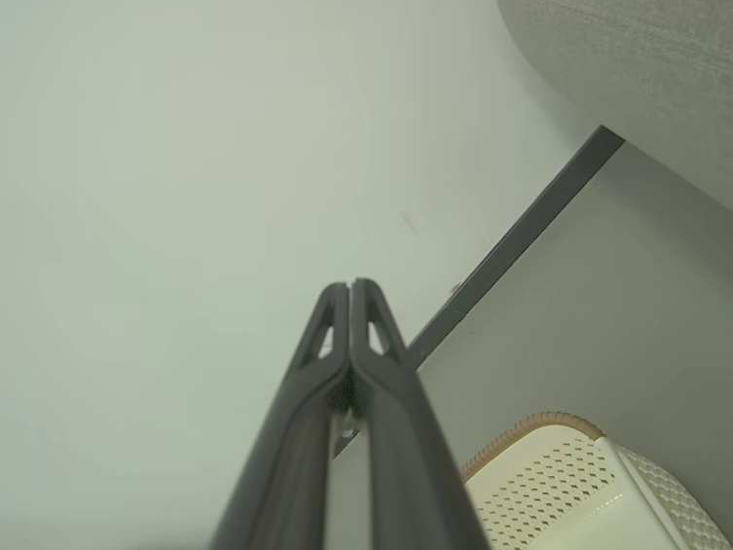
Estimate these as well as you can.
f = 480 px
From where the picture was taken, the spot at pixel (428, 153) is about 57.8 cm away.
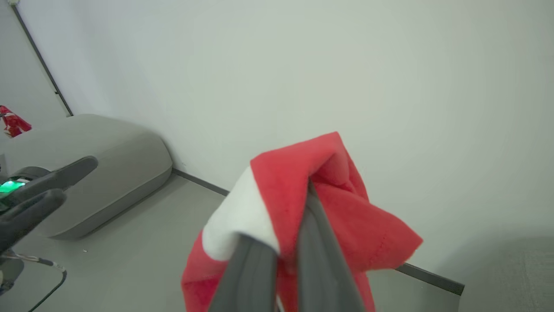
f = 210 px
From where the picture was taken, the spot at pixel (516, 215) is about 32.3 cm away.
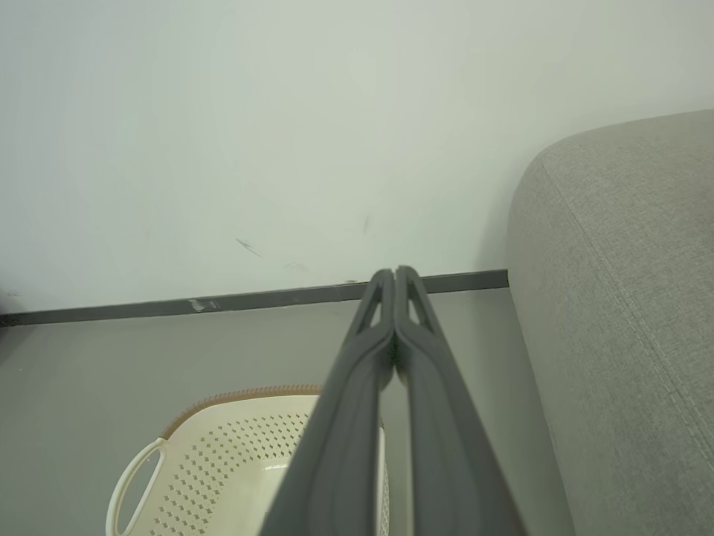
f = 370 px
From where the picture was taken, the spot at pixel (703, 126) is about 33.2 cm away.
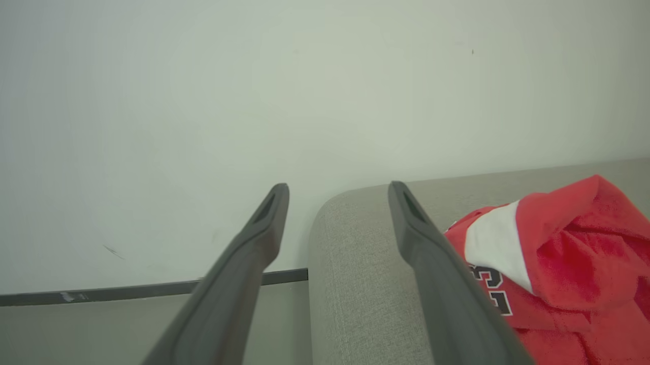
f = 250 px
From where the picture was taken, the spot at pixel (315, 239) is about 43.6 cm away.
